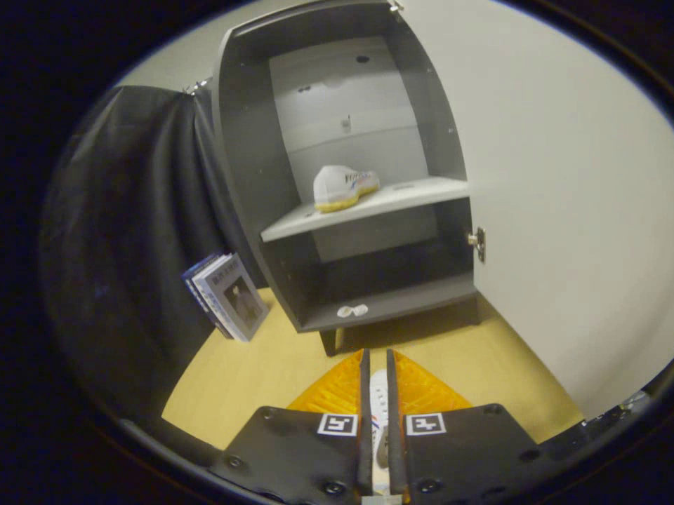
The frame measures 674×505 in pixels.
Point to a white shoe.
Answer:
(380, 407)

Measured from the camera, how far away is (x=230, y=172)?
28.8 cm

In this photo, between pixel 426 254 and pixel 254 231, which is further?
pixel 426 254

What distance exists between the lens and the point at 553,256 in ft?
0.50

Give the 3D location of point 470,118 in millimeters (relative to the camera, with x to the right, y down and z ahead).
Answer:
(165, -214, 221)

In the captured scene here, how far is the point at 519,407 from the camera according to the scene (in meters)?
0.19

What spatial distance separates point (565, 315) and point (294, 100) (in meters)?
0.72

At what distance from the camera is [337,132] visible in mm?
494

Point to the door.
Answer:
(579, 210)

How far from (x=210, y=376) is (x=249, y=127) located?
65.6 centimetres

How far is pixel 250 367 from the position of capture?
1.534ft

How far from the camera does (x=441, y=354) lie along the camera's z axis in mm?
366

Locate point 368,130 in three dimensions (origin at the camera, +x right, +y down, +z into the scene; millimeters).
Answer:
(60, -343, 485)

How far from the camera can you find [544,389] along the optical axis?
0.19 metres

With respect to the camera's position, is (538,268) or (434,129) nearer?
(538,268)

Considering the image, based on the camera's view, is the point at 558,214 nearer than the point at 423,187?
Yes

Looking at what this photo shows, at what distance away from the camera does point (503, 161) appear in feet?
0.64

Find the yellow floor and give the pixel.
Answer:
(255, 371)

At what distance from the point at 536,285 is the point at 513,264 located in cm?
5.0

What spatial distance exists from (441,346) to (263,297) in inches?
23.78

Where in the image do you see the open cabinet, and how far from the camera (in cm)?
(254,140), 36.0 cm
